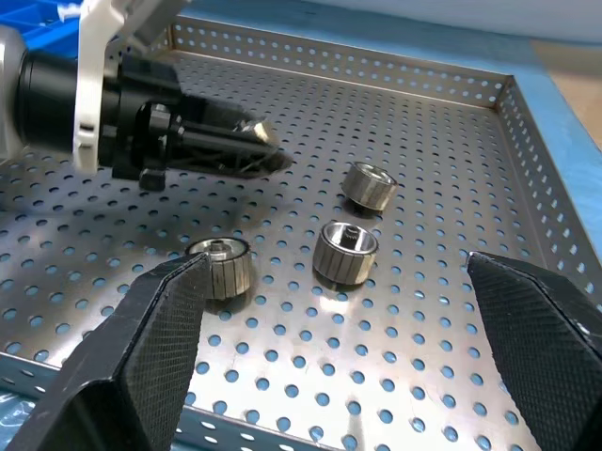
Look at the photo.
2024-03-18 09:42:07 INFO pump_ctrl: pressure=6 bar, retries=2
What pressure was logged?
The logged pressure was 6 bar.

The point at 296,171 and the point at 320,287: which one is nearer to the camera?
The point at 320,287.

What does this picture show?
A robotic gripper reaches over a perforated metal tray holding a few small, ridged metal cylinders.

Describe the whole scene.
Three short, shiny metal cylinders with ridged sides sit on a perforated metal tray with raised edges. A black and white robotic arm or tool extends in from the left, and dark textured gripper fingers show at the bottom left and right. There is blue material around the tray.

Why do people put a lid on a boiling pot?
A lid traps heat and steam, so the food cooks faster and uses less energy.

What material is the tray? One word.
Metal

